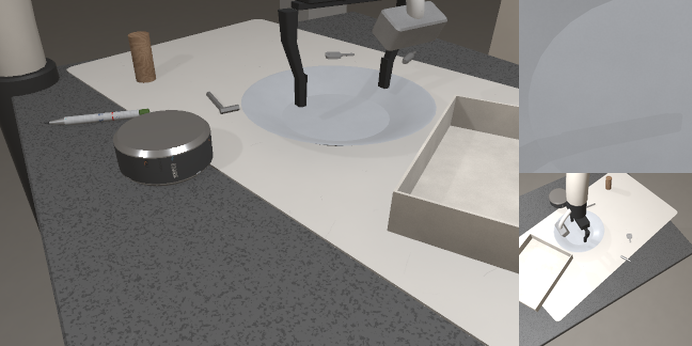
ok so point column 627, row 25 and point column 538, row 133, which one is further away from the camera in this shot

point column 538, row 133

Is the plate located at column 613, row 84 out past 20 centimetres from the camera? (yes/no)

no

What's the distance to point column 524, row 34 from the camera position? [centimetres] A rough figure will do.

9 centimetres

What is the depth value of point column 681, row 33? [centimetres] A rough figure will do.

9 centimetres

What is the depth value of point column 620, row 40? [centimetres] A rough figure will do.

9 centimetres

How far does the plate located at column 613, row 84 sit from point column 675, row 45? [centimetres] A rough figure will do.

3 centimetres

